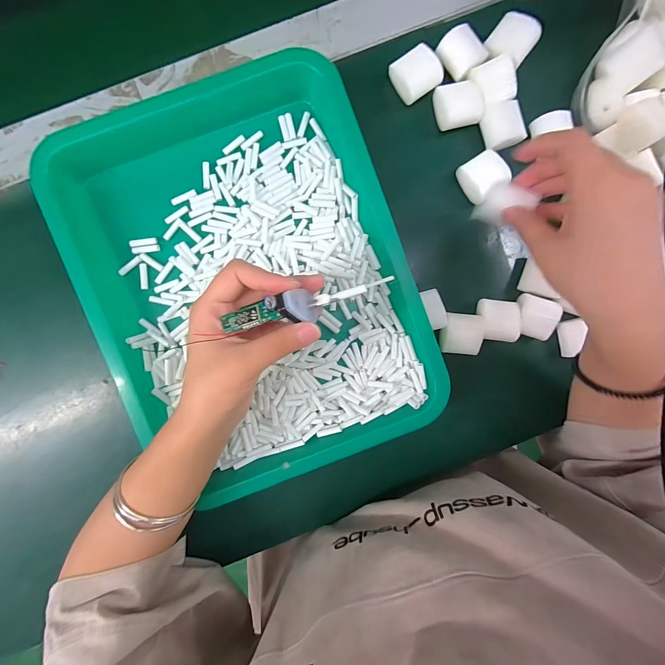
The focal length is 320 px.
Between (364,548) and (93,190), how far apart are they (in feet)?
1.20

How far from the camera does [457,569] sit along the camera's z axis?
7.93 inches

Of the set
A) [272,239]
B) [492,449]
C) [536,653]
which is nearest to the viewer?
[536,653]

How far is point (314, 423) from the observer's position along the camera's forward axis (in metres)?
0.29

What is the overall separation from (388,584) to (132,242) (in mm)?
330

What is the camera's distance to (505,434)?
12.54 inches

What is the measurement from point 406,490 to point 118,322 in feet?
1.01

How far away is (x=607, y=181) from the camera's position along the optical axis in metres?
0.18

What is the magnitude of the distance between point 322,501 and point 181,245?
27.8cm

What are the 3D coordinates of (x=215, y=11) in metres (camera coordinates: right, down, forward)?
(-0.193, -0.530, 0.528)

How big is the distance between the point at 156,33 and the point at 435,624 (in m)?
0.83

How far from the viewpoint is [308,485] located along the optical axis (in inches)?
12.68

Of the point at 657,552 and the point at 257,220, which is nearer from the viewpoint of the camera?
the point at 657,552

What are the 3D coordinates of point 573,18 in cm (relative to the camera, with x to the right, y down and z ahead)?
(22.3, -29.1, 29.6)

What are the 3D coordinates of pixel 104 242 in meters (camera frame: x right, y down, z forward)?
(-0.199, -0.078, 0.279)

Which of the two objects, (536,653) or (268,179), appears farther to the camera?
(268,179)

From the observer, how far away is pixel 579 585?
0.556 feet

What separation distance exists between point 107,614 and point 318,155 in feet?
1.23

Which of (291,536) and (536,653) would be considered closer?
(536,653)

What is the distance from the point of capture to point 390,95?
29.3 centimetres

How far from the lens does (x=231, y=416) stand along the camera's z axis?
206 millimetres

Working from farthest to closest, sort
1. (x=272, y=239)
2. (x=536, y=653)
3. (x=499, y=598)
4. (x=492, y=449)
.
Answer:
1. (x=492, y=449)
2. (x=272, y=239)
3. (x=499, y=598)
4. (x=536, y=653)

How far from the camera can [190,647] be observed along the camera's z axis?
0.758 ft
